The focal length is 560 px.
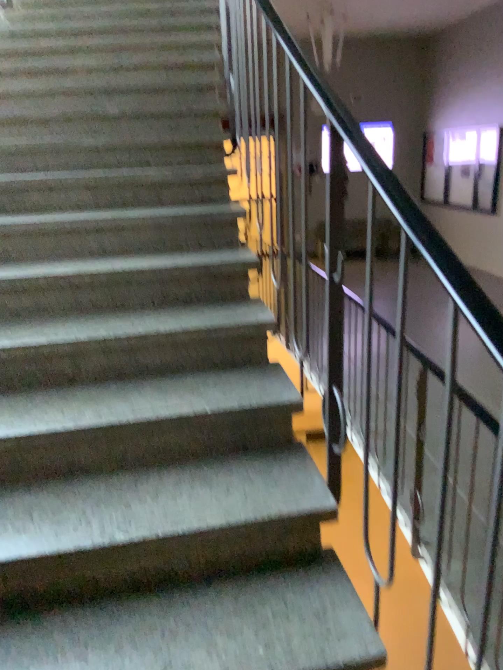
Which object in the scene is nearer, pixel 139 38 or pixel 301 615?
pixel 301 615

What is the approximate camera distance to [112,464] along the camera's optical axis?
1586 mm

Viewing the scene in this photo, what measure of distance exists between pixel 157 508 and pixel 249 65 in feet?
4.98

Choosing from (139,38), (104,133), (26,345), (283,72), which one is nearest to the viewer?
(283,72)

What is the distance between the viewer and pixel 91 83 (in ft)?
11.0

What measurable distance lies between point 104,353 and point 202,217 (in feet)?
3.22

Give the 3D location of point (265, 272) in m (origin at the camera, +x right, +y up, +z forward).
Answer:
(0.05, 0.23, 2.03)

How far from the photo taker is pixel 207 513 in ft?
4.59

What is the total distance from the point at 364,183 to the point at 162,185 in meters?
1.68

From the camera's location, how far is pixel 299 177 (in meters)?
1.53

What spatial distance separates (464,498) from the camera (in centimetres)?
207

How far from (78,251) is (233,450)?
1.14 metres

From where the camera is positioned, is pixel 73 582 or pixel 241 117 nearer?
pixel 73 582

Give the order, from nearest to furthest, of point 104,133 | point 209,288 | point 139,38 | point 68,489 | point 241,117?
point 68,489, point 241,117, point 209,288, point 104,133, point 139,38

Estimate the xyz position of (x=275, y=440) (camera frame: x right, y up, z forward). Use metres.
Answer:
(0.07, -0.32, 1.68)

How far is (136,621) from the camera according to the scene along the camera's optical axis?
127 cm

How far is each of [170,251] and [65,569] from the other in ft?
4.62

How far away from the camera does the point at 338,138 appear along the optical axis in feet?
4.17

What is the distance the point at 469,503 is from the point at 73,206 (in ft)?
6.66

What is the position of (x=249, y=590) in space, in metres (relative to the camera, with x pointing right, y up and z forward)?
(-0.01, -0.62, 1.36)

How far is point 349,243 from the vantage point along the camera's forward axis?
127 cm

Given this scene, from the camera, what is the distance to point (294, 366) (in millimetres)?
1744

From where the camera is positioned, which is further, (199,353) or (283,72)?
(199,353)
